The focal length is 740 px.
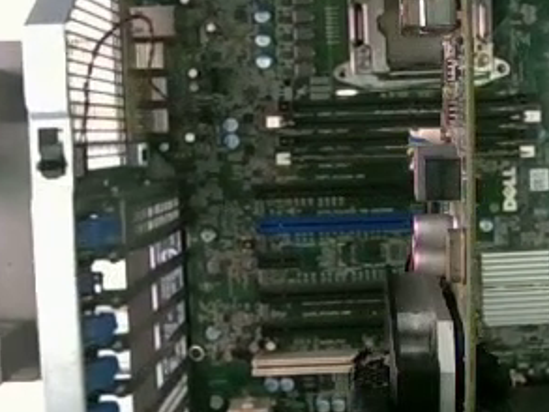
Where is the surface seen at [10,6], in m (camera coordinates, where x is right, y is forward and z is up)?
(-0.158, 0.471, 0.122)

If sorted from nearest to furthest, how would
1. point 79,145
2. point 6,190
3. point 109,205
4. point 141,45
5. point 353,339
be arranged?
point 79,145 < point 109,205 < point 141,45 < point 353,339 < point 6,190

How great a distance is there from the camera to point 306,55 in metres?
0.43

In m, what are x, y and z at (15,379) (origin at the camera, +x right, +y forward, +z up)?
(-0.155, 0.483, -0.105)

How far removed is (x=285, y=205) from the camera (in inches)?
17.34

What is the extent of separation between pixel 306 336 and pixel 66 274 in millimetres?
182

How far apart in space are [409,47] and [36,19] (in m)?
0.21

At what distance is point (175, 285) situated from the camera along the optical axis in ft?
1.42

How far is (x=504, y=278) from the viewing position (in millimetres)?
425

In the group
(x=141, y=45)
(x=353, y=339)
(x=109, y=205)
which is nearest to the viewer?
(x=109, y=205)

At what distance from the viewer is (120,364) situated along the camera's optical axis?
350mm

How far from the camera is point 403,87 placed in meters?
0.42

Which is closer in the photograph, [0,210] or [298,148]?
[298,148]

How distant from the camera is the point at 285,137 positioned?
0.42m

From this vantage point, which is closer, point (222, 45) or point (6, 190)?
point (222, 45)

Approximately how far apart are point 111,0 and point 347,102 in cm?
13.8

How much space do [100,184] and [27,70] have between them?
82 millimetres

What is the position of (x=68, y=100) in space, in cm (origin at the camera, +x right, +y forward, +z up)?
(-7.8, 29.9, 4.1)

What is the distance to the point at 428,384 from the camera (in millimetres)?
129

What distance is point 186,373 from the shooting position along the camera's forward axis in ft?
1.47

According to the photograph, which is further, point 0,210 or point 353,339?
point 0,210

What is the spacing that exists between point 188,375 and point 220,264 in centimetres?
6.8

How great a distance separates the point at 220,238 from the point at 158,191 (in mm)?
65
